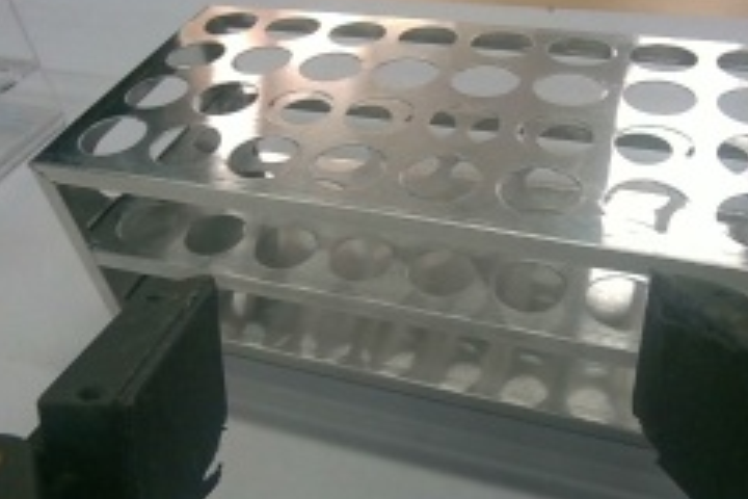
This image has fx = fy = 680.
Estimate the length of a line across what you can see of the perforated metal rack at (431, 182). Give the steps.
Physical size ≈ 11.1 cm
Opposite edges: (527, 403), (554, 33)
Size in pixels = √((554 − 527)² + (403 − 33)²) = 371 px
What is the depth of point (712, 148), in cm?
16.0
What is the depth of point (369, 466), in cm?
19.2
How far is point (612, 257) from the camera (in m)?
0.141
